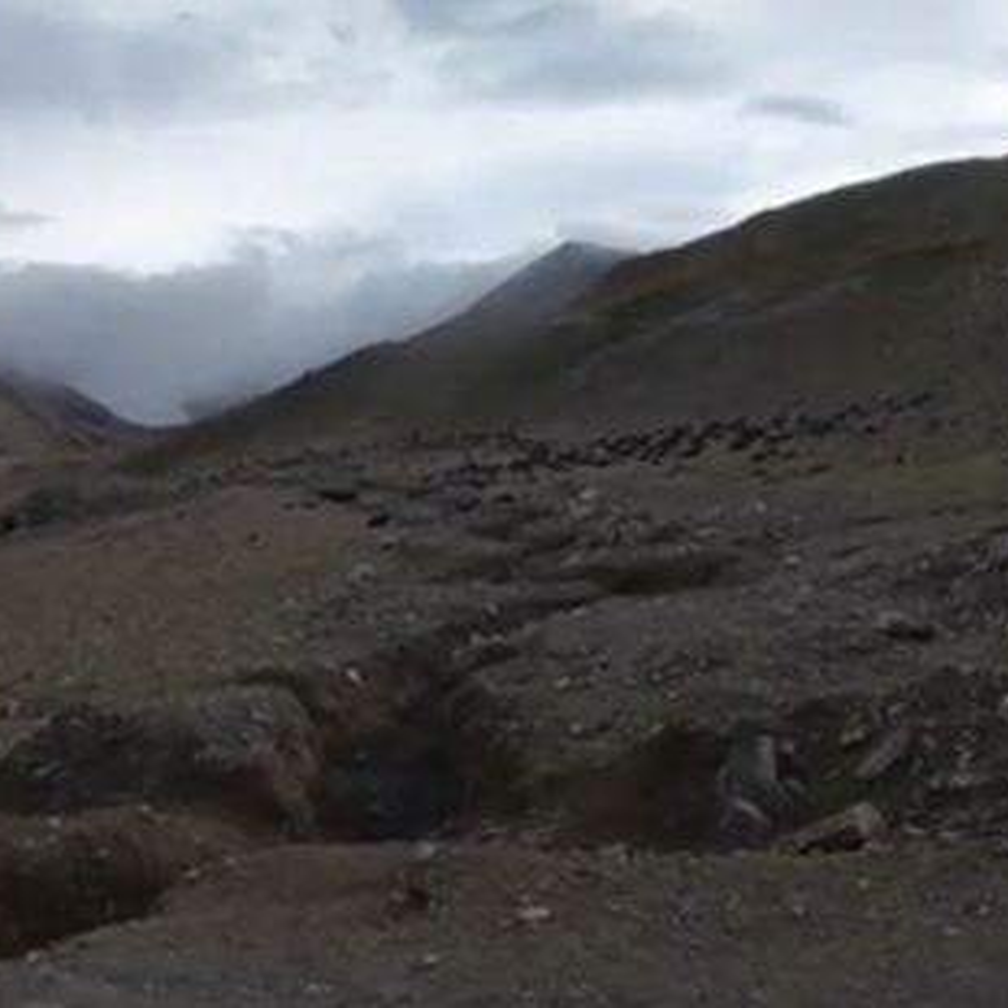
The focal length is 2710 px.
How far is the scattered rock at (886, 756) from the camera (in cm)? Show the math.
Opposite edges: (857, 779), (912, 729)
Real span ≈ 33.5 cm
Span in pixels = √((912 - 857)² + (779 - 729)²) = 74 px
Depth = focal length × real span / span in pixels = 2710 × 33.5 / 74 = 1226.8 cm
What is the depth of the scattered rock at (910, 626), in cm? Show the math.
Opposite edges: (874, 624), (938, 631)
Real span ≈ 34.8 cm
Span in pixels = √((938 - 874)² + (631 - 624)²) = 64 px
Depth = focal length × real span / span in pixels = 2710 × 34.8 / 64 = 1473.6 cm
